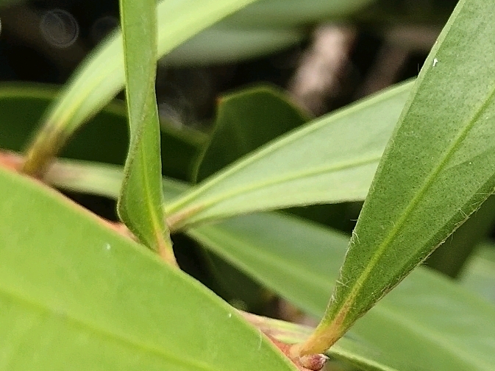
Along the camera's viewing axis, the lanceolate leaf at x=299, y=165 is 9.3 cm out.
